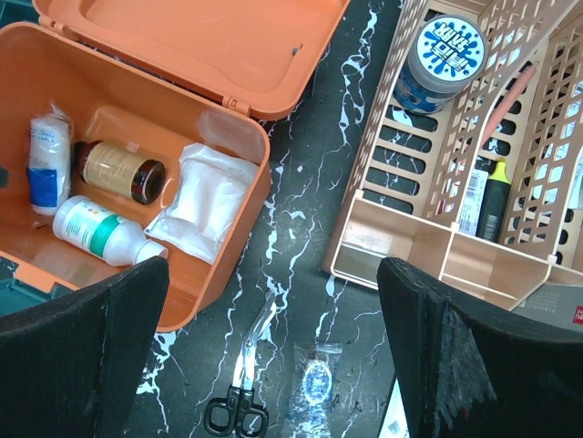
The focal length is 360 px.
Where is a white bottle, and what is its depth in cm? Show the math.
Position in the image: (116, 239)
Endpoints: (100, 257), (120, 217)
Size in pixels = √((120 - 100)² + (257 - 217)²) = 45 px
Physical size ≈ 4.0 cm
Distance = focal length × physical size / size in pixels = 360 × 4.0 / 45 = 32.0 cm
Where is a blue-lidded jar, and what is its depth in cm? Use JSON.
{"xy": [446, 58], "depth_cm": 30.8}
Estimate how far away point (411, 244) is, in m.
0.362
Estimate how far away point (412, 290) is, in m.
0.110
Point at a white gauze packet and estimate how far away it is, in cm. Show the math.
Position in the image: (195, 224)
Endpoints: (178, 248), (223, 154)
Size in pixels = √((223 - 178)² + (248 - 154)²) = 104 px
Physical size ≈ 10.3 cm
Distance = focal length × physical size / size in pixels = 360 × 10.3 / 104 = 35.7 cm
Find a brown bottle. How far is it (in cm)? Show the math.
Position in the image: (110, 168)
Endpoints: (110, 191), (124, 150)
Size in pixels = √((124 - 110)² + (191 - 150)²) = 43 px
Physical size ≈ 4.1 cm
Distance = focal length × physical size / size in pixels = 360 × 4.1 / 43 = 34.3 cm
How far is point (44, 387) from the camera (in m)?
0.071
